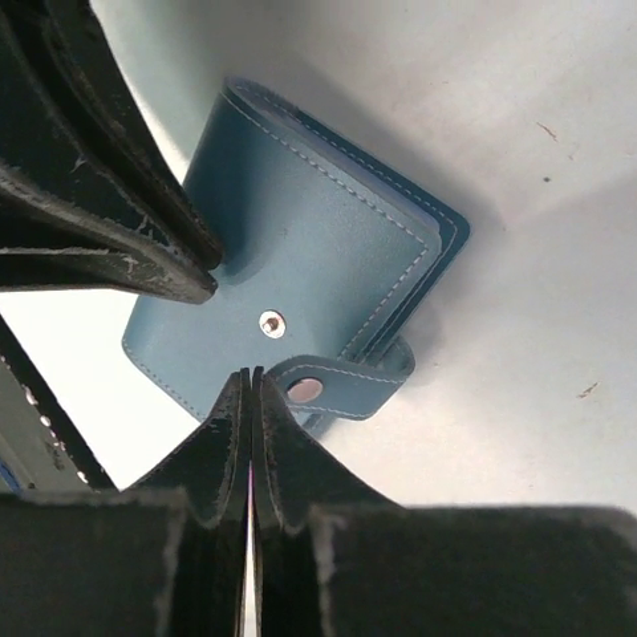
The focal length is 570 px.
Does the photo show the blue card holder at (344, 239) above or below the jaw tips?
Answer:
above
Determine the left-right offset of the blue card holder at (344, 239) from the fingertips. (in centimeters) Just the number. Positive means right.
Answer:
2.5
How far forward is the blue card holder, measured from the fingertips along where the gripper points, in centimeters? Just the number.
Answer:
3.0
